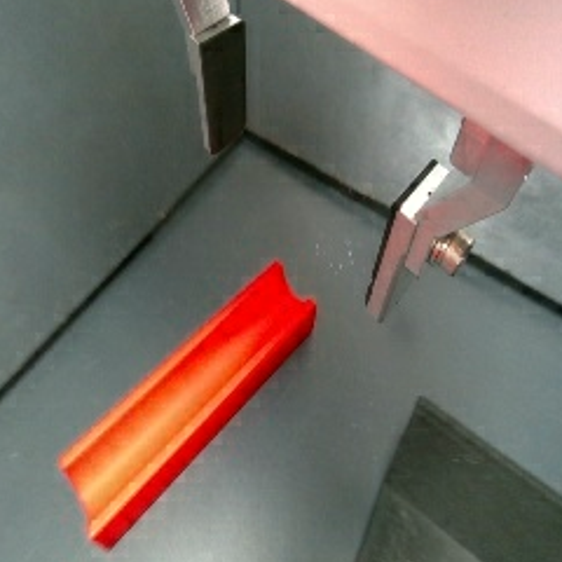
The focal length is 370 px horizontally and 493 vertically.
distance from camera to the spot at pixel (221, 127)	14.7 cm
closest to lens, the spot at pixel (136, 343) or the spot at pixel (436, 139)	the spot at pixel (136, 343)
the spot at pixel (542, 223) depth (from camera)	25.7 cm
